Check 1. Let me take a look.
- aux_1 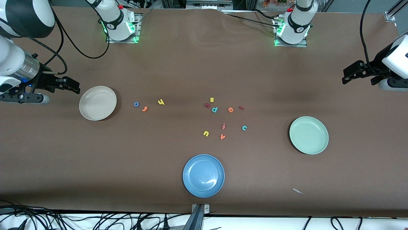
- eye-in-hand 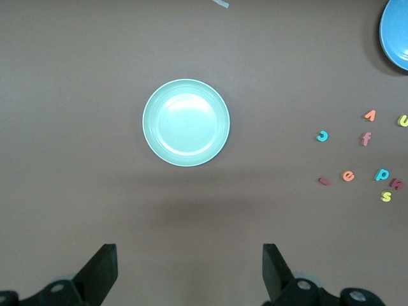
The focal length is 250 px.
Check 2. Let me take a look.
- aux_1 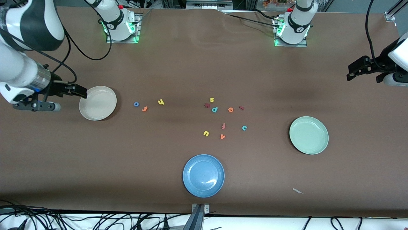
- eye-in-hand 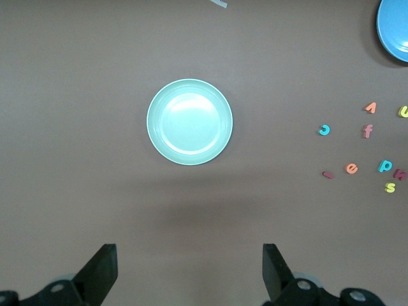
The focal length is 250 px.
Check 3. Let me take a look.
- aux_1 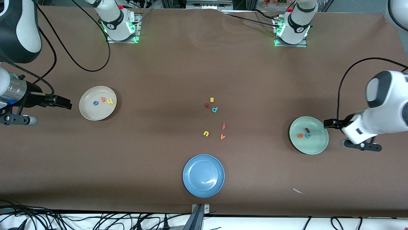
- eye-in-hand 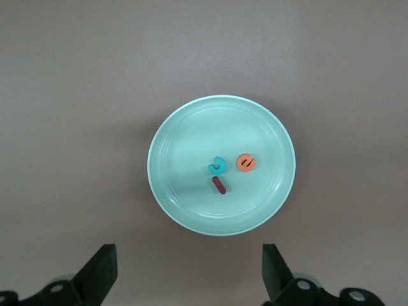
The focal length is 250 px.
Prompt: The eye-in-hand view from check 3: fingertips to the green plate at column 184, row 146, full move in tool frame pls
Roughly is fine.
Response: 2 centimeters left, 6 centimeters up and 18 centimeters forward.

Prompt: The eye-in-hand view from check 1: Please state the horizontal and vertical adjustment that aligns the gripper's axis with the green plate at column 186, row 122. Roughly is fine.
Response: 4 centimeters left and 10 centimeters up should do it.

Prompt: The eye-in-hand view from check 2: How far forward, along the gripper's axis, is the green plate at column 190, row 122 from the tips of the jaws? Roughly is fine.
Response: Close to 43 centimeters.

